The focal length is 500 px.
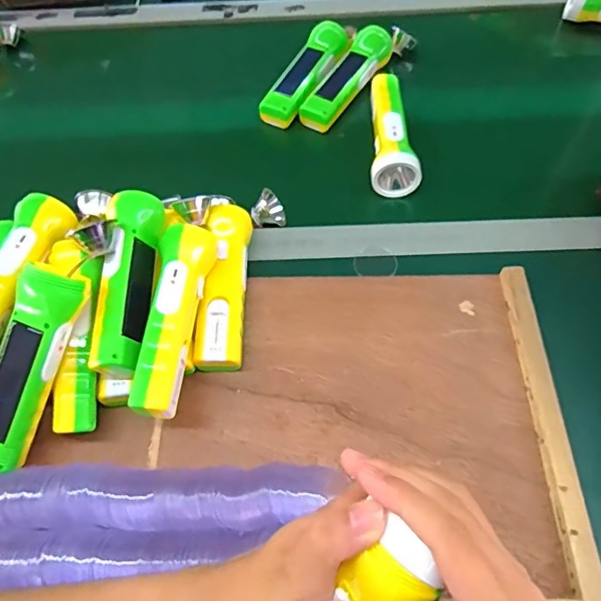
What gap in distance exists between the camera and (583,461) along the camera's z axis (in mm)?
425

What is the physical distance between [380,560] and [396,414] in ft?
0.689

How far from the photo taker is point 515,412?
1.418ft

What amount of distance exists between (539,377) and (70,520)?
15.34 inches

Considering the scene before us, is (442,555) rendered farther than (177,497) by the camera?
No

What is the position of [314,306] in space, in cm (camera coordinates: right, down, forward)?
(1.3, 0.5, 48.7)

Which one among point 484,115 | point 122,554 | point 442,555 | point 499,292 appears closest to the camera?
point 442,555

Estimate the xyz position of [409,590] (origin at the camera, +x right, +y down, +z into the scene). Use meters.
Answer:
(0.050, 0.134, 0.232)

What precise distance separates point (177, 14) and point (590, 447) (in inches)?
31.35

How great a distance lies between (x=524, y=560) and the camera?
0.376 m

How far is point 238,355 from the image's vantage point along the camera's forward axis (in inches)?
17.55

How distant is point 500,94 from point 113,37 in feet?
2.053

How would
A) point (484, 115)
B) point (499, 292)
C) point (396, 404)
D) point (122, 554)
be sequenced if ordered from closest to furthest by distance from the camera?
point (122, 554) → point (396, 404) → point (499, 292) → point (484, 115)

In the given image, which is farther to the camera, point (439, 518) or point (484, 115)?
point (484, 115)

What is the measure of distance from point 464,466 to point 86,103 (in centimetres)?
81.7

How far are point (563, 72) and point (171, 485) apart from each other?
77.7 centimetres

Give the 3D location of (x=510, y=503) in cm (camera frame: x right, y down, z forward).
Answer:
(16.5, 16.0, 39.6)

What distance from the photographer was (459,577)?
215mm

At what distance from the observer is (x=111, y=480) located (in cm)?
38.4

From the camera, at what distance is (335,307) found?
487 mm

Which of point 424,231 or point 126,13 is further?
point 126,13

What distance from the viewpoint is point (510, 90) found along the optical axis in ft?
2.376

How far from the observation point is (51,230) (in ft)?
1.450
